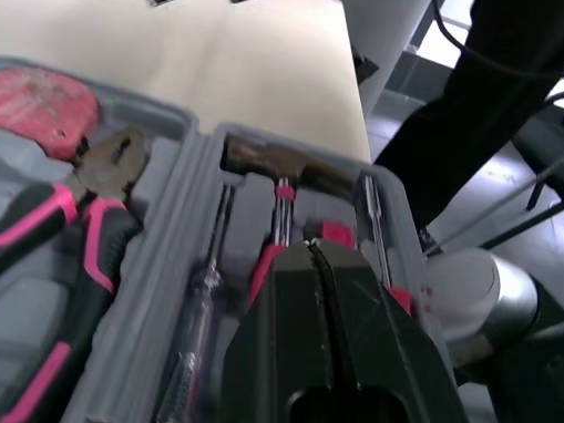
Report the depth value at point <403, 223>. 0.231 m.
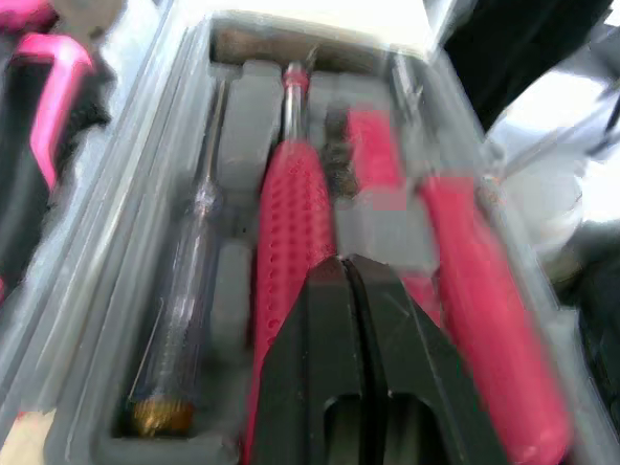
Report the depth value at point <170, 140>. 0.132 m.
